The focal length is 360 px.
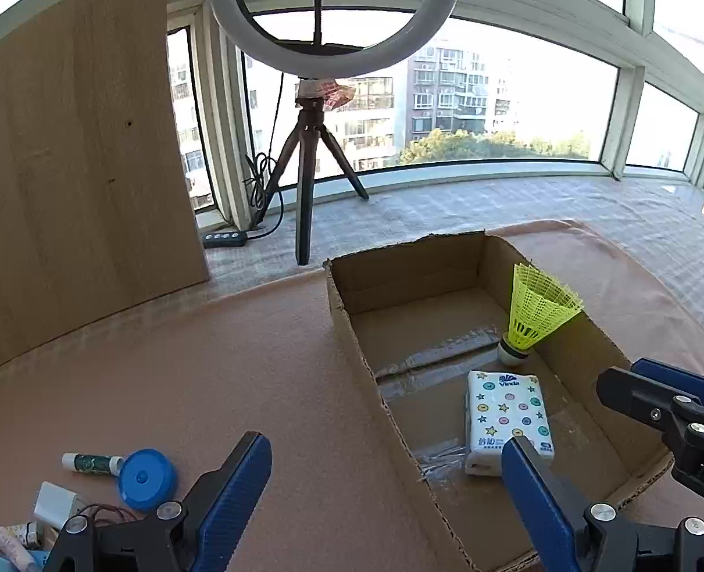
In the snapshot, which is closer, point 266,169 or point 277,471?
point 277,471

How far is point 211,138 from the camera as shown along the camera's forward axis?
1.396ft

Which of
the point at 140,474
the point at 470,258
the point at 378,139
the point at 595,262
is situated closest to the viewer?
the point at 140,474

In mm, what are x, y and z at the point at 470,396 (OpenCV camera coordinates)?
(79, 73, 221)

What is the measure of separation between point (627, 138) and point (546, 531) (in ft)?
3.28

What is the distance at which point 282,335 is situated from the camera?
32.3cm

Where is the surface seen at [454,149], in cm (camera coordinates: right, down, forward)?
(18.7, -26.5, 62.6)

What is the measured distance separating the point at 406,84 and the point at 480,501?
58.8 cm

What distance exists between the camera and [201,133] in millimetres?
439

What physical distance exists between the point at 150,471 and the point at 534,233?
0.52m

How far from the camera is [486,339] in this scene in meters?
0.30

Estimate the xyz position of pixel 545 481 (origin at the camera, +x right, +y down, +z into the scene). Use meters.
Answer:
(0.051, 0.051, 0.074)

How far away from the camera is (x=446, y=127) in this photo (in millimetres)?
596

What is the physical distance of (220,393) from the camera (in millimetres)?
273

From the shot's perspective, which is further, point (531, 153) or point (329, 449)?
point (531, 153)

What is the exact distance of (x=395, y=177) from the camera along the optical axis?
58.9cm

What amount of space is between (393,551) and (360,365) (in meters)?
0.12

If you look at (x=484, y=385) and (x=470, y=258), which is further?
(x=470, y=258)

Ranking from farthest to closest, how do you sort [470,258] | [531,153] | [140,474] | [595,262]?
[531,153], [595,262], [470,258], [140,474]

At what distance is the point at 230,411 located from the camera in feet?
0.85

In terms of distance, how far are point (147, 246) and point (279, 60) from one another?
25.1cm

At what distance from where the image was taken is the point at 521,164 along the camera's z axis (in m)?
0.68

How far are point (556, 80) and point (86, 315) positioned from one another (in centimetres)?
92.5
